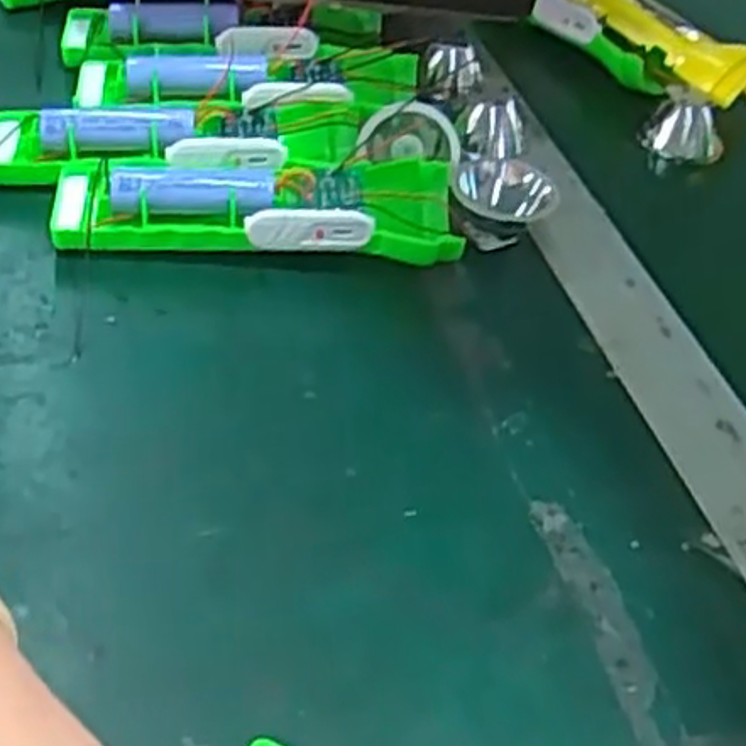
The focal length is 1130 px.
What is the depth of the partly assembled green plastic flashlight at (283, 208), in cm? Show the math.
Edges: (49, 213), (450, 213)
Real size ~ 16.5 cm
Size in pixels = 450 - 49 = 401 px
Depth = focal length * real size / size in pixels = 1130 * 16.5 / 401 = 46.5 cm
